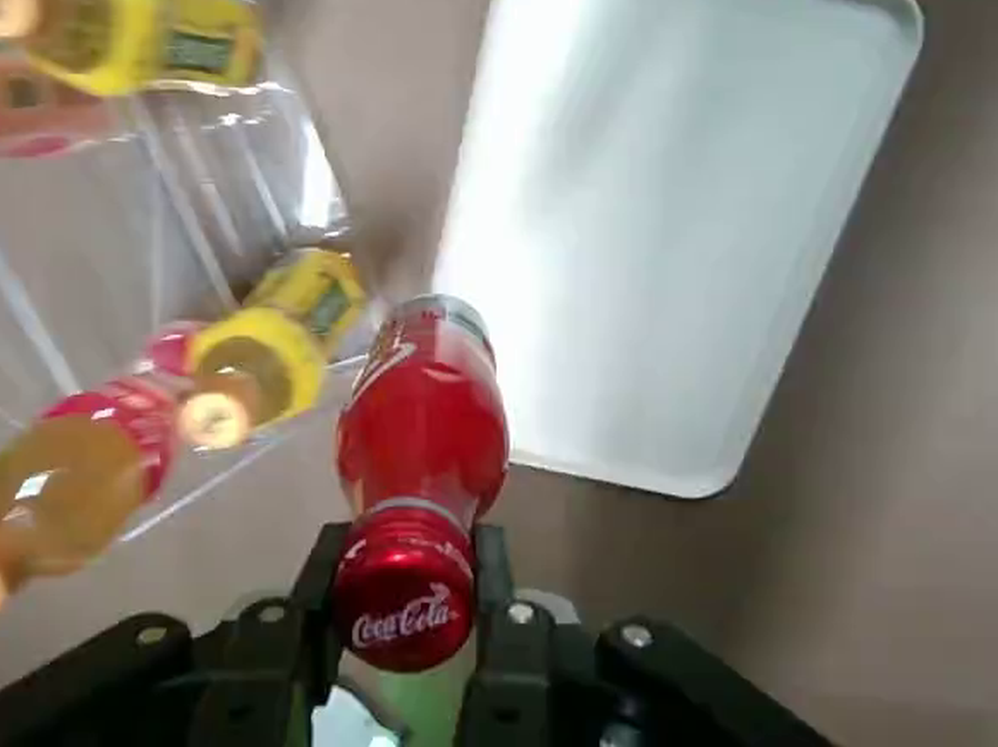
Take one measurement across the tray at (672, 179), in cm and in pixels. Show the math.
True span ~ 27.0 cm
Edge pixels: (457, 163), (830, 253)
Apparent span = sqrt((830 - 457)**2 + (253 - 163)**2) = 384 px
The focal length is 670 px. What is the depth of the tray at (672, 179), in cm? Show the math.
Distance from the camera = focal length * true span / apparent span = 670 * 27.0 / 384 = 47.1 cm
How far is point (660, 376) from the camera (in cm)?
50.7
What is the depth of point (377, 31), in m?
0.432
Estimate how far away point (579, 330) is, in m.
0.497
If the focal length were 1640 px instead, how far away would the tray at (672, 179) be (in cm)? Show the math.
Distance from the camera = focal length * true span / apparent span = 1640 * 27.0 / 384 = 115.3 cm
